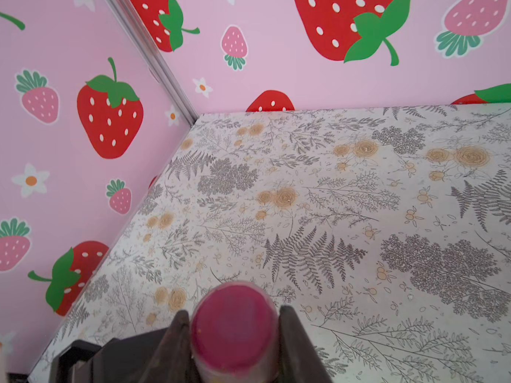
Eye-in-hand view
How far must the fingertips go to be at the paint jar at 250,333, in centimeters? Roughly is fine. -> I estimate 1 cm.
